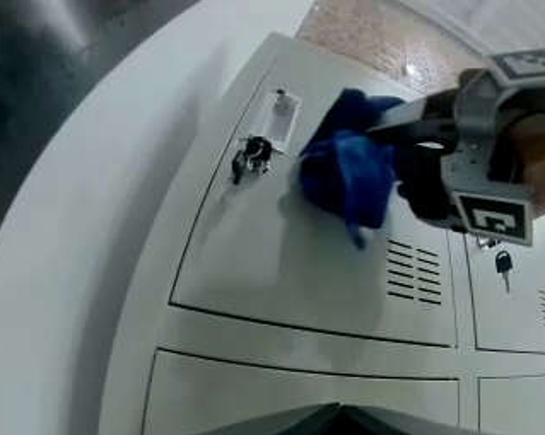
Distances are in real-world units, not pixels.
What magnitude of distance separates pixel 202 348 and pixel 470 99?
9.91 inches

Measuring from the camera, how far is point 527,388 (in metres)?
0.161

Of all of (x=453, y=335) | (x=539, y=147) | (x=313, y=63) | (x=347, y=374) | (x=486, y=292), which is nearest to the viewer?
(x=539, y=147)

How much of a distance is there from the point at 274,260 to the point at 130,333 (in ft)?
0.382

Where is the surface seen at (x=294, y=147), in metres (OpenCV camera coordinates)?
(0.021, -0.074, 0.275)

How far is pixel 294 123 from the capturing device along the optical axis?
29.5 cm

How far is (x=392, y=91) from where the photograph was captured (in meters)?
0.393

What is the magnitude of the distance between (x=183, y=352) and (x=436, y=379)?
0.211 metres

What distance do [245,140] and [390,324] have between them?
223 mm

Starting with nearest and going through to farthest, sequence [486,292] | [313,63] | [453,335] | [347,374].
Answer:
[347,374], [453,335], [486,292], [313,63]

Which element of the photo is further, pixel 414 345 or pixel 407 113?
pixel 407 113

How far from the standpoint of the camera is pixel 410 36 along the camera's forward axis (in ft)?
6.379

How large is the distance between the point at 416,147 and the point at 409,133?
0.015 meters

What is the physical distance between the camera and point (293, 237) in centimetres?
21.9

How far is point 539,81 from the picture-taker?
0.107 meters

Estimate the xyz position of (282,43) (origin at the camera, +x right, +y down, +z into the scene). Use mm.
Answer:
(3, -278, 395)

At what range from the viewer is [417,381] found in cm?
16.3

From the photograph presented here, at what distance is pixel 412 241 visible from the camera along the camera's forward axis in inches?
9.41

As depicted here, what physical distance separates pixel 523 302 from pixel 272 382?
340 mm

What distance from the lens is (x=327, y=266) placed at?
20.9 cm

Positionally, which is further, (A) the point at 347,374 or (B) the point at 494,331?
(B) the point at 494,331

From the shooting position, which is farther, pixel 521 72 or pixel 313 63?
pixel 313 63

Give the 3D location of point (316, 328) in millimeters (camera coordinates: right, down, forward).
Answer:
(31, 84, 181)
